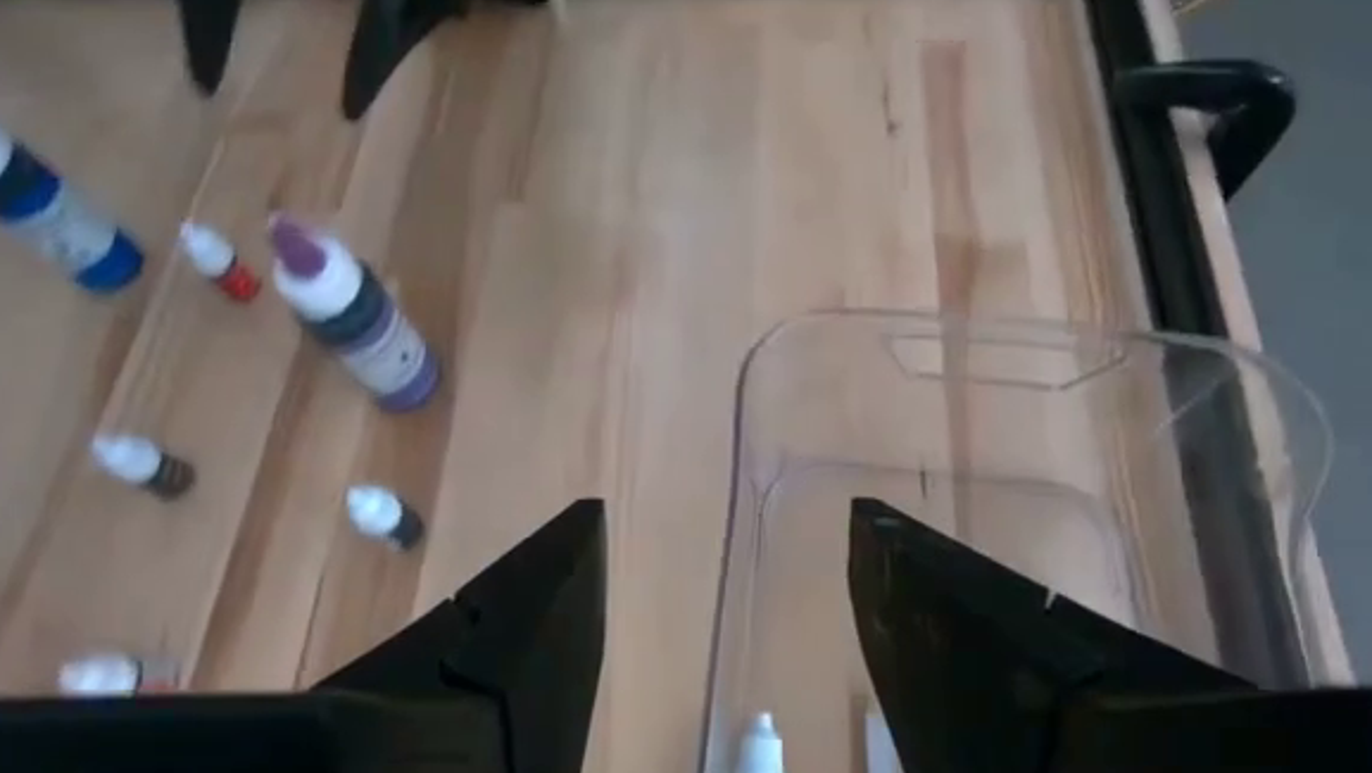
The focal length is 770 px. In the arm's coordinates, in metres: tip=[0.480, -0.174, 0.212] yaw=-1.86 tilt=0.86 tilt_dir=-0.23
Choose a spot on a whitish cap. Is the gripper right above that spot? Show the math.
Whitish cap: pixel (129, 455)
Spot straight below the gripper: (724, 708)
Gap right in the image: about -0.245 m
Gap up in the image: about 0.095 m
Image right, in the arm's axes = (cos(yaw), sin(yaw)) = (cos(-1.86), sin(-1.86)) = (-0.285, -0.958)
Image up, in the arm's axes = (-sin(yaw), cos(yaw)) = (0.958, -0.285)
Move = gap right * image right + gap up * image up = -0.245 * (-0.285, -0.958) + 0.095 * (0.958, -0.285) = (0.161, 0.208) m
Goal = tip + move = (0.480, -0.174) + (0.161, 0.208) = (0.641, 0.034) m
Length of the move = sqrt(0.161^2 + 0.208^2) = 0.263 m
Lined up (within 0.02 m)? 0.263 >= 0.02, so no
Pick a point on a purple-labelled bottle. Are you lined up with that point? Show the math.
Purple-labelled bottle: pixel (329, 286)
Spot straight below the gripper: (724, 708)
Gap right in the image: about -0.140 m
Gap up in the image: about 0.134 m
Image right, in the arm's axes = (cos(yaw), sin(yaw)) = (cos(-1.86), sin(-1.86)) = (-0.285, -0.958)
Image up, in the arm's axes = (-sin(yaw), cos(yaw)) = (0.958, -0.285)
Move = gap right * image right + gap up * image up = -0.140 * (-0.285, -0.958) + 0.134 * (0.958, -0.285) = (0.168, 0.096) m
Goal = tip + move = (0.480, -0.174) + (0.168, 0.096) = (0.648, -0.078) m
Length of the move = sqrt(0.168^2 + 0.096^2) = 0.193 m
Lined up (within 0.02 m)? 0.193 >= 0.02, so no
